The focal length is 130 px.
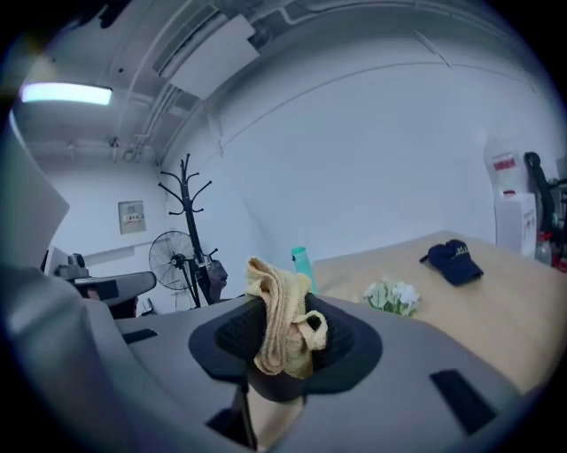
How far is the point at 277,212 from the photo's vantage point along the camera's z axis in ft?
3.849

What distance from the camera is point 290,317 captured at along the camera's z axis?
0.093 metres

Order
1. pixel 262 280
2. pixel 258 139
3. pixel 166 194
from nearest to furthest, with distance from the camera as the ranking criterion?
1. pixel 262 280
2. pixel 258 139
3. pixel 166 194

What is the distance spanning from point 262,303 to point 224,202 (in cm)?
152.7

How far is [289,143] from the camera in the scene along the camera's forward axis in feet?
3.453

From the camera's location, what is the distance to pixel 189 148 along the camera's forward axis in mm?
1666

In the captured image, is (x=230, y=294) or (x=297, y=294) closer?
(x=297, y=294)

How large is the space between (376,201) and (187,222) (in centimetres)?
132.7

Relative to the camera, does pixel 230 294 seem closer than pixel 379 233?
No

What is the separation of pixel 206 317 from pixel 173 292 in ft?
10.100

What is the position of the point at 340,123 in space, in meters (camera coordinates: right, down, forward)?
(0.433, -0.824, 0.861)

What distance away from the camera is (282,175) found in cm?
111.7

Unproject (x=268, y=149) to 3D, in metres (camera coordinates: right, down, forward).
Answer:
(-0.154, -0.718, 1.134)

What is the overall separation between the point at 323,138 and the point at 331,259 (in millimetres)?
954

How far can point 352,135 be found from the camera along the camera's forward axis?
0.847 meters

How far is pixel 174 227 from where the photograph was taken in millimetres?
2056

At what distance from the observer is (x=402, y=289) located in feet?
0.833

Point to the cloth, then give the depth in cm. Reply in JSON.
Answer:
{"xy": [282, 326], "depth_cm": 9.0}
